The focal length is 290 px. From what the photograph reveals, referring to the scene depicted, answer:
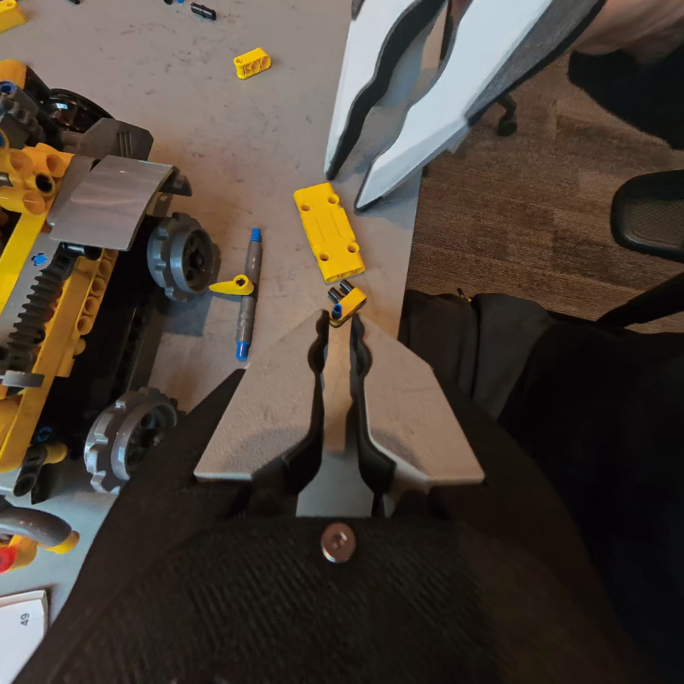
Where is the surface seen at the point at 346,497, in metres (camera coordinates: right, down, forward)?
(0.002, 0.073, 0.135)

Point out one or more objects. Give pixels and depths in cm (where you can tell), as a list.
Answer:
- black mesh office chair (651,218)
- pale grey tabletop (259,122): 18.1 cm

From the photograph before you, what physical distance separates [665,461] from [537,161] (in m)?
1.292

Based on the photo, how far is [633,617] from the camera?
0.131 metres

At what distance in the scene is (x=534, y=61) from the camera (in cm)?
10.8

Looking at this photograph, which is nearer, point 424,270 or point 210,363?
point 210,363

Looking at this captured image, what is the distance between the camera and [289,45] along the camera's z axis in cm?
19.8

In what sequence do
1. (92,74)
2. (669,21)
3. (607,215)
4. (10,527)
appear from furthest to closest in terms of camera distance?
(607,215)
(92,74)
(669,21)
(10,527)

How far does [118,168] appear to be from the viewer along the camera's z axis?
10.2 cm

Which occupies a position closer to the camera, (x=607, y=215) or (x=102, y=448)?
(x=102, y=448)

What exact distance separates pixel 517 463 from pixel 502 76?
0.143m

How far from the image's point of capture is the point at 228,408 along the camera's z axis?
8.1 centimetres

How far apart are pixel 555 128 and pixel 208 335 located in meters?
1.525

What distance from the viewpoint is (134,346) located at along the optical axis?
5.08 inches

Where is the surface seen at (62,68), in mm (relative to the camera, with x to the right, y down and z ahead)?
(-175, -171, 180)

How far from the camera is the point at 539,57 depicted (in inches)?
4.22

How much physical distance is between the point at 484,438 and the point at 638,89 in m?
0.270

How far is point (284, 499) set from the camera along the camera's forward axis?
0.073 meters
